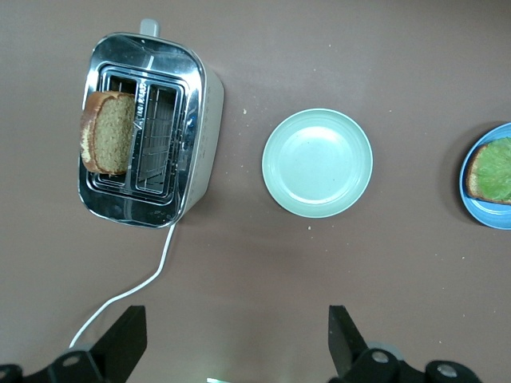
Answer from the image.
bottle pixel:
not in the image
toaster (x, y):
200,120
